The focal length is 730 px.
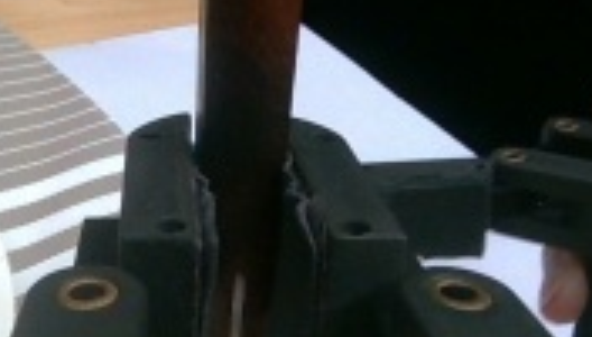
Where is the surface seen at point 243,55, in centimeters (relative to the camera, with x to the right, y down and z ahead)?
(-0.6, -1.3, 8.5)

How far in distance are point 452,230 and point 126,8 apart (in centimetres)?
42.7

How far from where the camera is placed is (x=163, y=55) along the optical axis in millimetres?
484

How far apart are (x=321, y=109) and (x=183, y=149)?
1.384 ft

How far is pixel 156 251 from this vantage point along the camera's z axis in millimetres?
75

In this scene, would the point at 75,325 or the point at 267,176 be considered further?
the point at 267,176

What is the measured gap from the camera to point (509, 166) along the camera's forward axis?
0.183 meters

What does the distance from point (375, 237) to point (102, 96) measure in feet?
1.200

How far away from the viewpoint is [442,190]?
176mm

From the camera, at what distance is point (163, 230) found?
3.04 inches

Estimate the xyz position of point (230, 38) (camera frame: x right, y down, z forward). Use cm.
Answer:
(-0.8, -1.5, 8.5)

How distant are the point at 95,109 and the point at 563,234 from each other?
0.945 ft

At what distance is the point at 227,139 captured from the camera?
0.290ft

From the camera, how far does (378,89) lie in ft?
1.876

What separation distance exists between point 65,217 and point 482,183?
8.54 inches

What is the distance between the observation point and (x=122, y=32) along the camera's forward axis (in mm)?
517

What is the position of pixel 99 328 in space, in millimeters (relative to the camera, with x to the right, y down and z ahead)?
(-18, 15, 64)

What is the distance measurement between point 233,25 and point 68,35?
43.8 cm

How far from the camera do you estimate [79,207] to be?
34.1 cm
